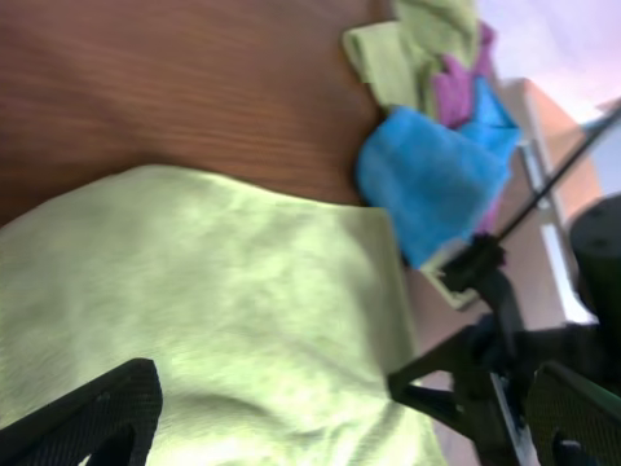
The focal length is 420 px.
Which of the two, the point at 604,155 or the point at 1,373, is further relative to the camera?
the point at 604,155

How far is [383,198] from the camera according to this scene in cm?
37.2

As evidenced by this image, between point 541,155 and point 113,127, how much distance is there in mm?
1217

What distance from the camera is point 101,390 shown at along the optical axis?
7.8 centimetres

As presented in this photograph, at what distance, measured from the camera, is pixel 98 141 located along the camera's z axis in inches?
7.91

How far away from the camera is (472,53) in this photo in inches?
20.17

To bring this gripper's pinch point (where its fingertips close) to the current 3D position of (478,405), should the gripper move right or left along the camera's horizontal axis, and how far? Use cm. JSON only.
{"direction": "right", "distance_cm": 9.3}

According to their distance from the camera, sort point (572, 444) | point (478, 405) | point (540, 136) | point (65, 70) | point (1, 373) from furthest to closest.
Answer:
point (540, 136), point (478, 405), point (65, 70), point (1, 373), point (572, 444)

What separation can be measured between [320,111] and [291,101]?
3.4 centimetres

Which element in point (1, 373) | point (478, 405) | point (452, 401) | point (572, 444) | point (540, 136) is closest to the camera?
point (572, 444)

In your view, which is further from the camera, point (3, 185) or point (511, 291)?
point (511, 291)

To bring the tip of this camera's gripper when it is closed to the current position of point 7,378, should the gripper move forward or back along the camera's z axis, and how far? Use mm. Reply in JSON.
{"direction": "forward", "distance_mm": 57}

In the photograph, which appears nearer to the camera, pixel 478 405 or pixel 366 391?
pixel 478 405

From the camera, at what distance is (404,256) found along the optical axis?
1.286 ft

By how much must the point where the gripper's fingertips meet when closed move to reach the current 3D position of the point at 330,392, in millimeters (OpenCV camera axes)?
(7, 67, 170)

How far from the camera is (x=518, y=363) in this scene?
0.802 feet

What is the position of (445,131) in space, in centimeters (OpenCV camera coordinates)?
(14.2, -10.6, 43.1)

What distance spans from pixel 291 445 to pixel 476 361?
0.12m

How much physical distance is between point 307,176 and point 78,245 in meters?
0.17

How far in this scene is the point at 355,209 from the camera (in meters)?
0.34

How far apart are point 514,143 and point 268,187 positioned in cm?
37.3

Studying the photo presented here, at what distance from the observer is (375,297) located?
0.34 metres

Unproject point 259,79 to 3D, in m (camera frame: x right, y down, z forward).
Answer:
(-0.035, -0.107, 0.297)

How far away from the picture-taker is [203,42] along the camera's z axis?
266mm

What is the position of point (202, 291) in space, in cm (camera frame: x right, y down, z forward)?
(-5.5, 3.0, 22.1)

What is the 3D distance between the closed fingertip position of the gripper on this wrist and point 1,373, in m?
0.13
